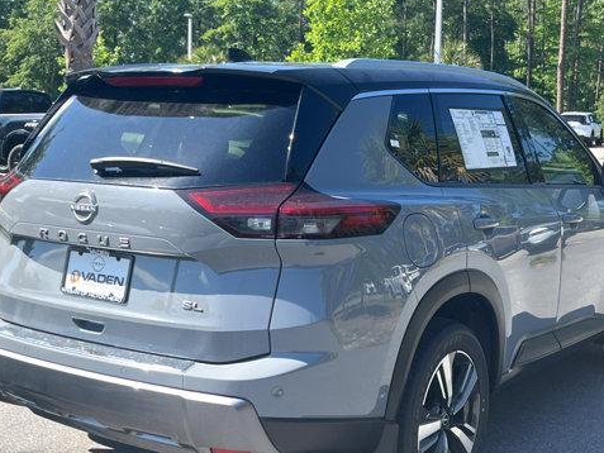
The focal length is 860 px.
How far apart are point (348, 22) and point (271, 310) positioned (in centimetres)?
4305

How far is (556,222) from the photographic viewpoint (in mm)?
4489

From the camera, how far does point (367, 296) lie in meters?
3.12

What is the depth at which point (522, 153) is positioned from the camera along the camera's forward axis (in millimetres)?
4486

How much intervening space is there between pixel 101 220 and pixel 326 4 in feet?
141

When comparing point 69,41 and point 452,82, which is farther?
point 69,41

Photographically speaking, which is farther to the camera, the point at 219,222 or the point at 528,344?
the point at 528,344

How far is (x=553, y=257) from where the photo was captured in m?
4.46

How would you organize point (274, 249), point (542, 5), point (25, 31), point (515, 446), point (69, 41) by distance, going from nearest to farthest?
point (274, 249) < point (515, 446) < point (69, 41) < point (25, 31) < point (542, 5)

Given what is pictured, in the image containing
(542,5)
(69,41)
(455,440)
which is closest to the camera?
(455,440)

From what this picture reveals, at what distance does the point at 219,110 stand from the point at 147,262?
65cm

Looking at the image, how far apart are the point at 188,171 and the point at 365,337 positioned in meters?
0.89

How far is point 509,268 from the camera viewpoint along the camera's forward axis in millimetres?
4028

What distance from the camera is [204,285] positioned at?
9.96 ft

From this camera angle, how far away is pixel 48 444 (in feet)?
14.4

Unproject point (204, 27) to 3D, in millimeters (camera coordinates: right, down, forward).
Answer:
(-7423, -15171, 65583)

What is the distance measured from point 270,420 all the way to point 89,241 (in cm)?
99

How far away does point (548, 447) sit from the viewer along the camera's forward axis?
14.5ft

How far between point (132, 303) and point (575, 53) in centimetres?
6303

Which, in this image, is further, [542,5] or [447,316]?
[542,5]

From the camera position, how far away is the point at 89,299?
3308 millimetres

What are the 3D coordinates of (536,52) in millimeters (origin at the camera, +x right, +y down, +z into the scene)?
(19196, -14258, 70679)

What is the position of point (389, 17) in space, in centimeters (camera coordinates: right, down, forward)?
(487, -1168, 4813)
